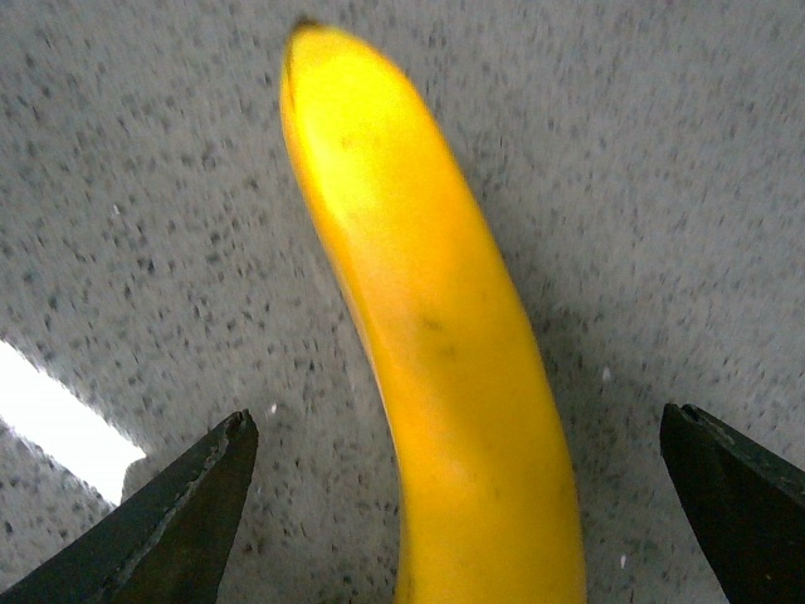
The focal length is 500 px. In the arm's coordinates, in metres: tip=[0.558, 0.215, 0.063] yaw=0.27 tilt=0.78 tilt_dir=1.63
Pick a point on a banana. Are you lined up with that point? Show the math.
Banana: pixel (428, 352)
Spot straight below the gripper: (442, 420)
Error right in the picture: about -0.008 m
Error up in the picture: about 0.010 m
Picture right, in the arm's axes = (cos(yaw), sin(yaw)) = (cos(0.27), sin(0.27)) = (0.964, 0.267)
Picture up, in the arm's axes = (-sin(yaw), cos(yaw)) = (-0.267, 0.964)
Move = error right * picture right + error up * picture up = -0.008 * (0.964, 0.267) + 0.010 * (-0.267, 0.964) = (-0.010, 0.008) m
New position = tip + move = (0.558, 0.215) + (-0.010, 0.008) = (0.548, 0.223) m
Length of the move = sqrt((-0.010)^2 + 0.008^2) = 0.013 m
Lined up (within 0.02 m)? 0.013 < 0.02, so yes
